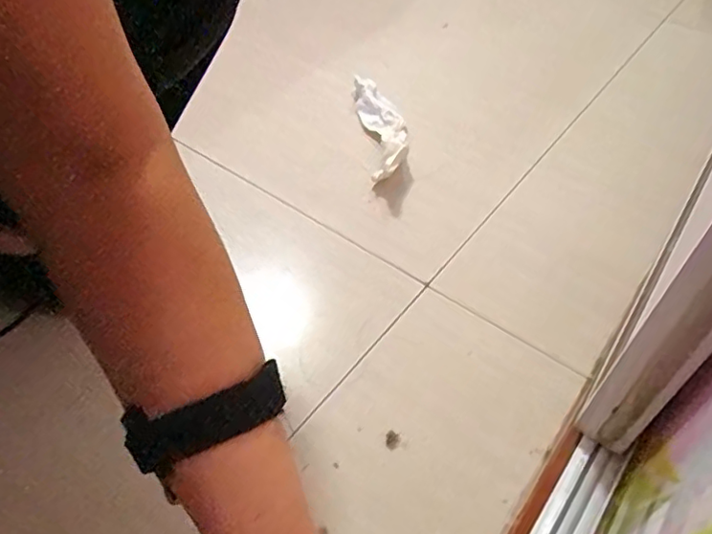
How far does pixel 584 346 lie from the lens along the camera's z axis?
1.900ft

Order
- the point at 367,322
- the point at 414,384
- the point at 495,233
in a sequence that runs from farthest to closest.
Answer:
1. the point at 495,233
2. the point at 367,322
3. the point at 414,384

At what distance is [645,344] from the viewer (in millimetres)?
327

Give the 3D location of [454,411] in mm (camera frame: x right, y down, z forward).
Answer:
(89, 130, 530)

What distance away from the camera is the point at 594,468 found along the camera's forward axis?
0.385 meters

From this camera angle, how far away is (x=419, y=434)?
515mm

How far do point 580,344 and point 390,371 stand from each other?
0.190m

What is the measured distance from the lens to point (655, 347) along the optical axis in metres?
0.325

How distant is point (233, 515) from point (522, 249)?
1.677 feet

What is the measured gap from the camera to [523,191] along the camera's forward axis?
2.459ft

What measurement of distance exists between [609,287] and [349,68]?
1.627 ft

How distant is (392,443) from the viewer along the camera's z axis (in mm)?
509

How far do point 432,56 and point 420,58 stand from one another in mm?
23

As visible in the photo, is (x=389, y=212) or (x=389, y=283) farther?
(x=389, y=212)

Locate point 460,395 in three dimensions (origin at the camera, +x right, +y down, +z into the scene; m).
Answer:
(0.097, 0.119, 0.541)

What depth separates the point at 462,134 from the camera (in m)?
0.824

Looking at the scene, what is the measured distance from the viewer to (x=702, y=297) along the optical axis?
297 mm

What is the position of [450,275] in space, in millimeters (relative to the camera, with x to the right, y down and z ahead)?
(103, 9, 640)

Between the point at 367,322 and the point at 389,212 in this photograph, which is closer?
the point at 367,322

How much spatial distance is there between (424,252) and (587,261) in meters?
0.181

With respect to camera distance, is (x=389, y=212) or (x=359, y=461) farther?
(x=389, y=212)

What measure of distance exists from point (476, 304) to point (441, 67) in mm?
502

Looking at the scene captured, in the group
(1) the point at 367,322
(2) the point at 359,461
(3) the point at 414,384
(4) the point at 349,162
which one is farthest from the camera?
(4) the point at 349,162
